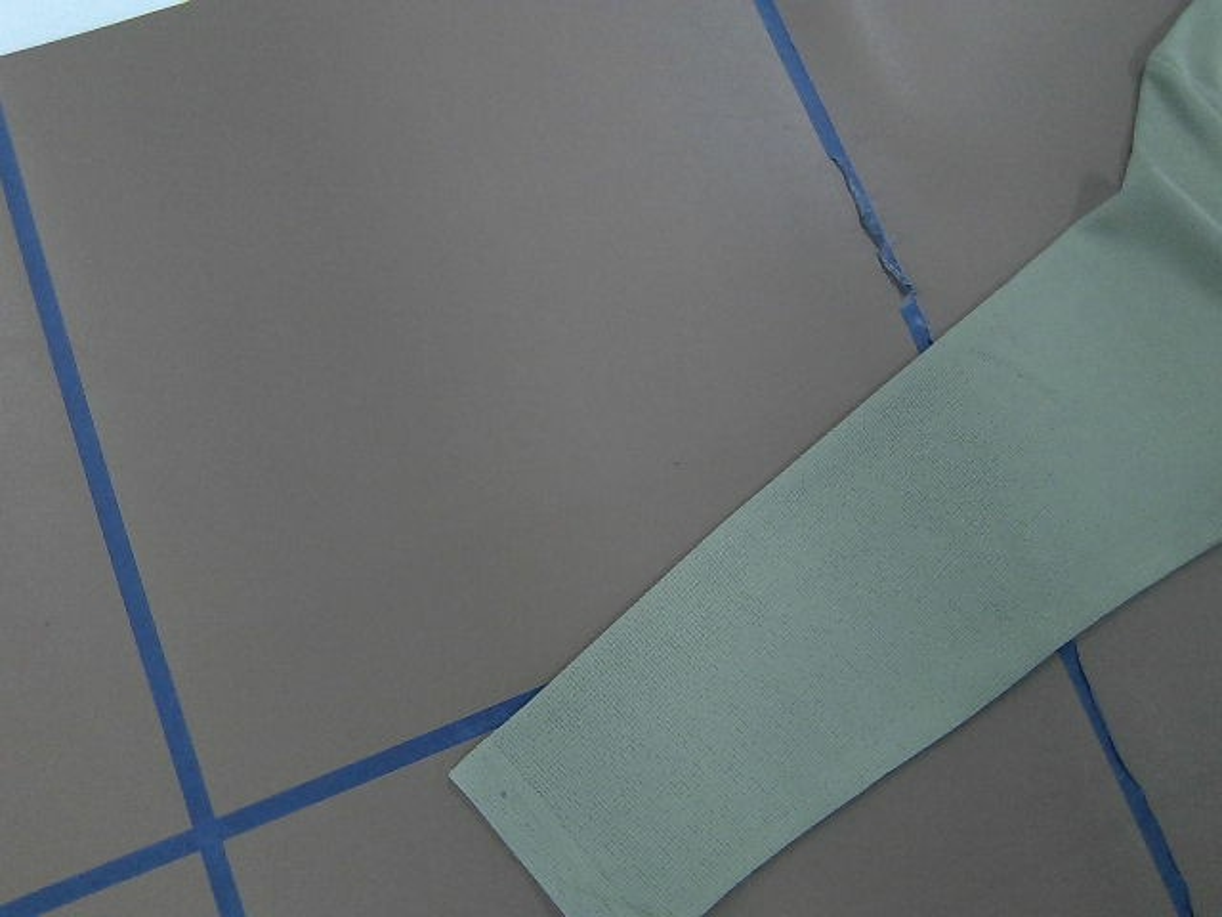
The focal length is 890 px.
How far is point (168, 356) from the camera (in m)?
0.43
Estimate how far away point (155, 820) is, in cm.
39.2
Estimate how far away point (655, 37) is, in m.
0.48
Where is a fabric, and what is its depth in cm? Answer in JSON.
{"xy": [1024, 478], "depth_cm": 44.7}
